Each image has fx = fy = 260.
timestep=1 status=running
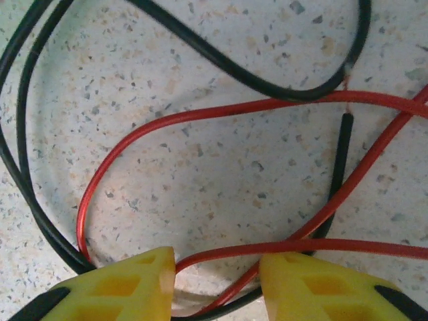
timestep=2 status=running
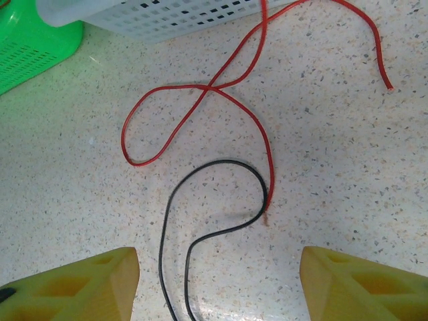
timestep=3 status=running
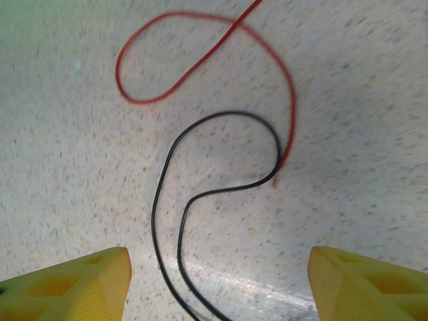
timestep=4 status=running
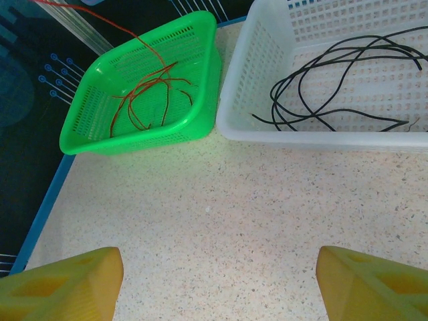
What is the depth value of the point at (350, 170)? 13.2 inches or so.
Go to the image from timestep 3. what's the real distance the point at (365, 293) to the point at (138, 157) The distance is about 8.2 inches.
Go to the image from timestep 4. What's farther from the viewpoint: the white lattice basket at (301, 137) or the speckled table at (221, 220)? That would be the speckled table.
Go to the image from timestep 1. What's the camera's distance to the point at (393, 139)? Approximately 3.1 inches.
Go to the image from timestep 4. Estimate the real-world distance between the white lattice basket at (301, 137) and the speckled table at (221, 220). Straight line: 7.5 inches.
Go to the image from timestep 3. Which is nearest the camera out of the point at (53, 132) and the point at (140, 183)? The point at (140, 183) is closer to the camera.
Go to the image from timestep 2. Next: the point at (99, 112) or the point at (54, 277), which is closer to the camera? The point at (54, 277) is nearer.
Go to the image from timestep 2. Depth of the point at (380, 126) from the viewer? Its depth is about 7.4 inches.
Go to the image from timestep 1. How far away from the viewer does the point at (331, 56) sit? It's 3.2 inches away.
